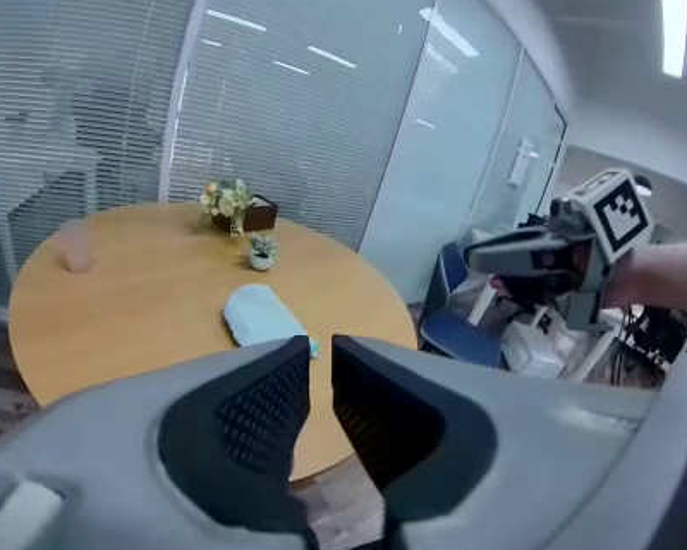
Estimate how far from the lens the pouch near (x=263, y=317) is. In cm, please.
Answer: About 52.2 cm.
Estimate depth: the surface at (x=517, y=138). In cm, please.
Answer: The depth is 202.6 cm.
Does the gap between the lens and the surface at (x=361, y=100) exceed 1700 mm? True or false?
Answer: false
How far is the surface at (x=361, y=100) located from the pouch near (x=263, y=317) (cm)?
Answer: They're about 111.6 cm apart.
